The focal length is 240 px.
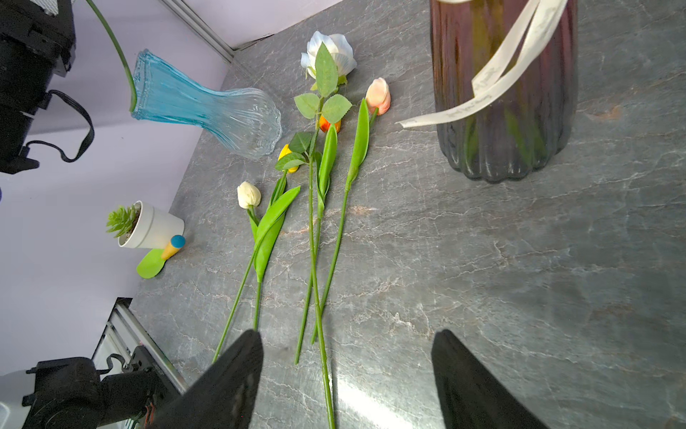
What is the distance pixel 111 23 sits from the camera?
55.6cm

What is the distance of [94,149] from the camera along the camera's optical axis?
547mm

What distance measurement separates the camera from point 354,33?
431mm

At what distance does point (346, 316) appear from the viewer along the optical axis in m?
0.270

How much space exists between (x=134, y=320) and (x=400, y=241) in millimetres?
614

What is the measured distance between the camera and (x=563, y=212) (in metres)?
0.198

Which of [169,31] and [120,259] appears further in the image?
[169,31]

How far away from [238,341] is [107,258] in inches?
28.96

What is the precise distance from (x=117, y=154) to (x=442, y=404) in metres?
0.786

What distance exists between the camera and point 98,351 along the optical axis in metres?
0.569

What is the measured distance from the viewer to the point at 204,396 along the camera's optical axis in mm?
62

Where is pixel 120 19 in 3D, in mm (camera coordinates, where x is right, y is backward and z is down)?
(-533, -567, -418)

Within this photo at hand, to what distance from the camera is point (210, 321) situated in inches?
15.42

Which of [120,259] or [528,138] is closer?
[528,138]

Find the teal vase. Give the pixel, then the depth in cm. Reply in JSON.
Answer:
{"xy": [207, 107], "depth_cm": 35.6}

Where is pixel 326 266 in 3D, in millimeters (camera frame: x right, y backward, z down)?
(-23, -305, 69)

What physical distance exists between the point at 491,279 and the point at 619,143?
143mm

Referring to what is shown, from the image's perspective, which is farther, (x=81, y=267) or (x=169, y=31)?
(x=169, y=31)
